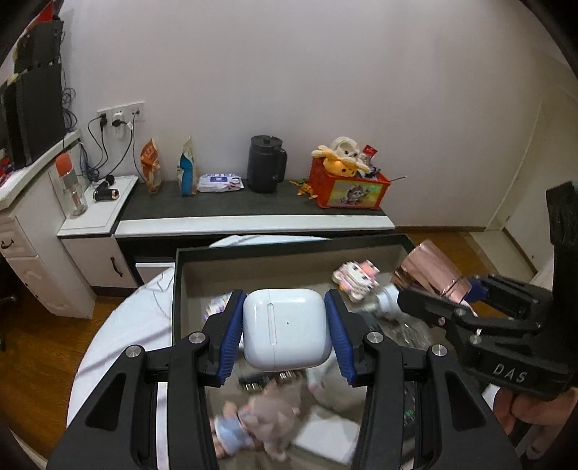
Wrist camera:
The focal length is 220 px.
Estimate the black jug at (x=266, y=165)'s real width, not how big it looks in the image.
In reality, the black jug at (x=266, y=165) is 16.4 cm wide.

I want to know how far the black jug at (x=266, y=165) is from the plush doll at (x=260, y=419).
The direct distance between the black jug at (x=266, y=165) and the plush doll at (x=260, y=419) works out to 85.7 cm.

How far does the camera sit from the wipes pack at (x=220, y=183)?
The distance from the camera to the wipes pack at (x=220, y=183) is 92.6 cm.

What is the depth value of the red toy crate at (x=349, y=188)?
In this image, the depth of the red toy crate at (x=349, y=188) is roughly 91.2 cm.

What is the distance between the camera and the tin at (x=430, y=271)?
Seen from the camera, the tin at (x=430, y=271) lies at a depth of 14.2 cm.

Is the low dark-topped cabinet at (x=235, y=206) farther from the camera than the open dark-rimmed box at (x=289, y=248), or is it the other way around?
Comparing the low dark-topped cabinet at (x=235, y=206) with the open dark-rimmed box at (x=289, y=248), the object at greater depth is the low dark-topped cabinet.

